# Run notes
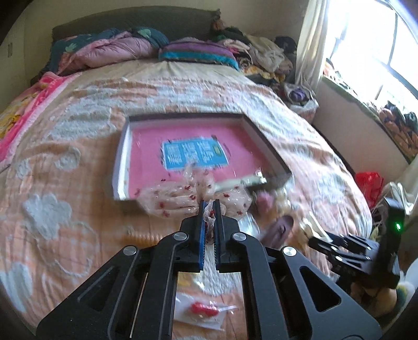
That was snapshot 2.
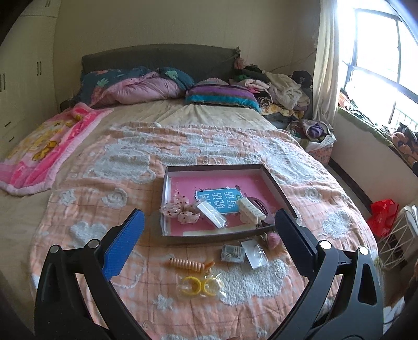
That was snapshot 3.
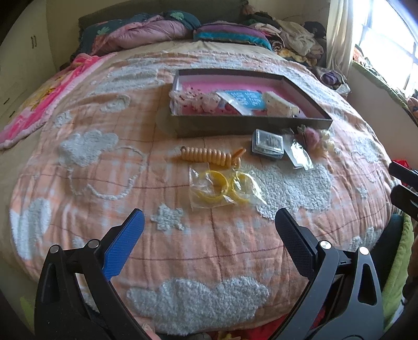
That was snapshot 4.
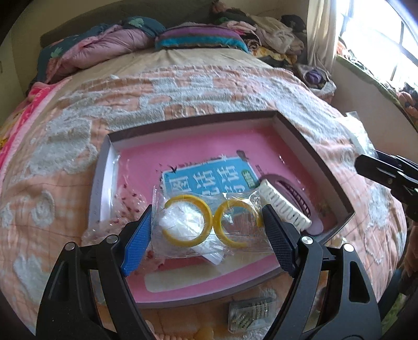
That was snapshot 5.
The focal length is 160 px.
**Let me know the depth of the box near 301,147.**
0.233 m

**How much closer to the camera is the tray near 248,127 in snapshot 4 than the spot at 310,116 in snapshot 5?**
0.119 m

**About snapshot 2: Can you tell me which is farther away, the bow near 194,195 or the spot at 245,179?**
the spot at 245,179

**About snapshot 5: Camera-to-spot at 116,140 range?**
0.219 m

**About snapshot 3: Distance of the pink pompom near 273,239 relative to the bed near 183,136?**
0.541 m

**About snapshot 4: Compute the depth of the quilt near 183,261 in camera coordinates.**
0.138 m

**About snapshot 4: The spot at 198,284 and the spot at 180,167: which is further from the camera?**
the spot at 180,167

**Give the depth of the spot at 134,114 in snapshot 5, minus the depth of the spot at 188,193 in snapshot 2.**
0.149 m

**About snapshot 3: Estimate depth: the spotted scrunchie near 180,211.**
0.332 m

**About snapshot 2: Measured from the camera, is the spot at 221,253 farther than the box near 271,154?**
no

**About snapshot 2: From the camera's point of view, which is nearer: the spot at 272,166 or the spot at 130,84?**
the spot at 272,166

